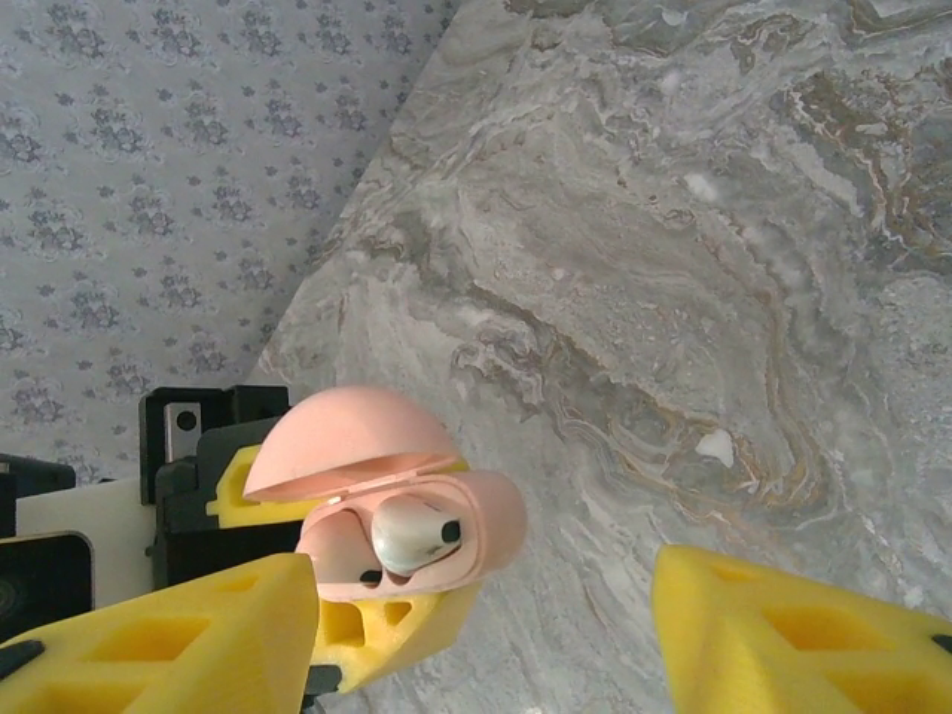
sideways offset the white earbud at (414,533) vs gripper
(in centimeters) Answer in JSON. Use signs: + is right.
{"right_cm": -1.2}
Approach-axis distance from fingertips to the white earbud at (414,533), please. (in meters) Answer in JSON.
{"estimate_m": 0.009}
